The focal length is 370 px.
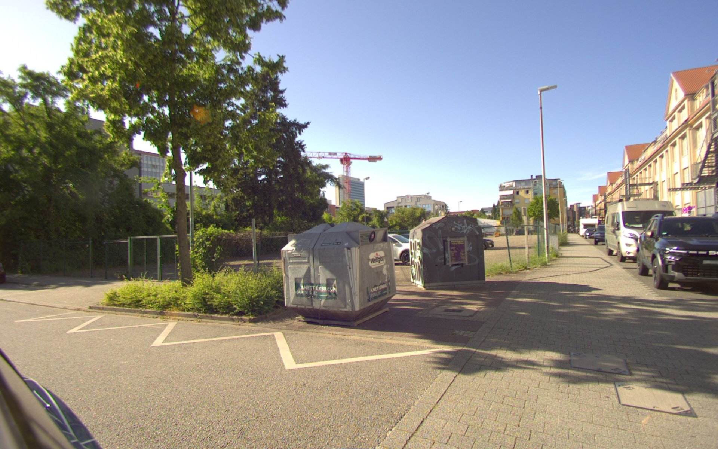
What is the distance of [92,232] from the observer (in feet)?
80.0

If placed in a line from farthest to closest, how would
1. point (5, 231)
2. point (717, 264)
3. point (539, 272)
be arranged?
1. point (5, 231)
2. point (539, 272)
3. point (717, 264)

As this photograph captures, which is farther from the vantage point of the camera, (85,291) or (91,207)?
(91,207)

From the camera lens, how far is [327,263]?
5900mm

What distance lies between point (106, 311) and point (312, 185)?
125ft

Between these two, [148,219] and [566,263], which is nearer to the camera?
[566,263]

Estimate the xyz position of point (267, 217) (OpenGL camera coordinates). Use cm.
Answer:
(-920, 56, -3993)

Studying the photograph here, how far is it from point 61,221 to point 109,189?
4780 millimetres

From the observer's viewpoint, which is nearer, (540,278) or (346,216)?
(540,278)

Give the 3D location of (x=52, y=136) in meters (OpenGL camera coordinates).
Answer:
(-18.02, 5.03, -22.38)

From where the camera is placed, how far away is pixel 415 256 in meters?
9.97

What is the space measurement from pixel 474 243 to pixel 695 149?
208 feet

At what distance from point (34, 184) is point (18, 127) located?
3.56m

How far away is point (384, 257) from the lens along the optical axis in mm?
6461

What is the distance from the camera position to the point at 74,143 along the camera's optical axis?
76.1ft

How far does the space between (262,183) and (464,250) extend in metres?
34.8

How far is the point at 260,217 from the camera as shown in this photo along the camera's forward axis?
3951 cm

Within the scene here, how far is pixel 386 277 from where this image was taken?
6.48 meters

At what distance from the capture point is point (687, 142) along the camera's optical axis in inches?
2218

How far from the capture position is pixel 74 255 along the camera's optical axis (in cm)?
2344

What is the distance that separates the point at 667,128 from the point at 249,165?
261 feet

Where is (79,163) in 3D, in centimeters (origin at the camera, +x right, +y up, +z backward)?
(-1661, 349, -2259)

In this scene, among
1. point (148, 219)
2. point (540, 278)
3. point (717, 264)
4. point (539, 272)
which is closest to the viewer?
point (717, 264)
